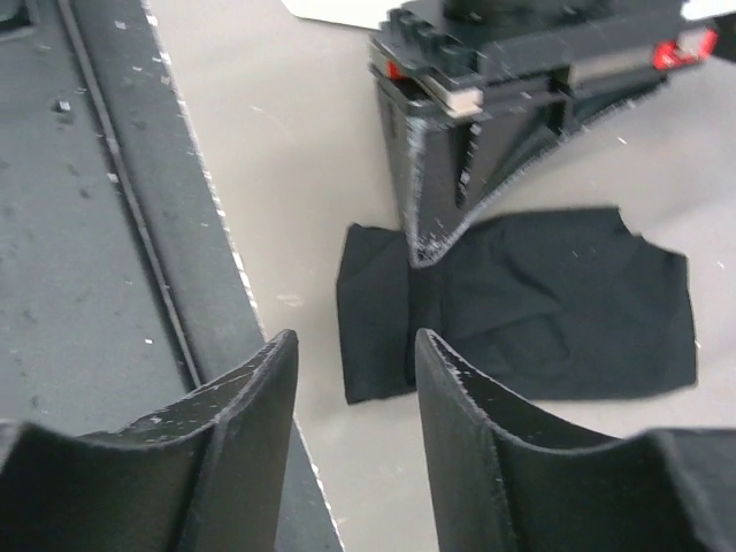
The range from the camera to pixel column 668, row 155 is 25 cm.
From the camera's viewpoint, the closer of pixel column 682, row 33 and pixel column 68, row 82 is pixel column 682, row 33.
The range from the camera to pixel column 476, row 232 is 23 cm.
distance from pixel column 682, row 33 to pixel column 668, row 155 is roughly 13 cm
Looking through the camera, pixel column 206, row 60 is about 22 cm away.
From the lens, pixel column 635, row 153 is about 24 cm away.
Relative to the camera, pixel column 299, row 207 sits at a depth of 22 cm.
